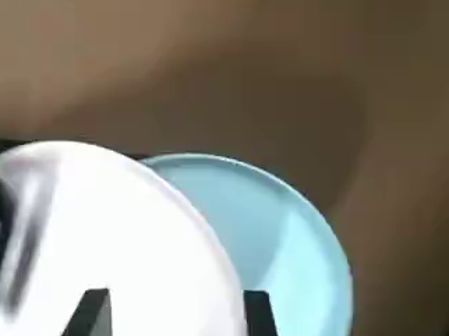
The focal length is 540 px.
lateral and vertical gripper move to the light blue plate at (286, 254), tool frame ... 5.7 centimetres to the right and 5.1 centimetres down.
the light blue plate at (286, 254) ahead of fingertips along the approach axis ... 18.7 centimetres.
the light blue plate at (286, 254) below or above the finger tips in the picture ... Above.
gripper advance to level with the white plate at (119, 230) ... 11.0 centimetres.
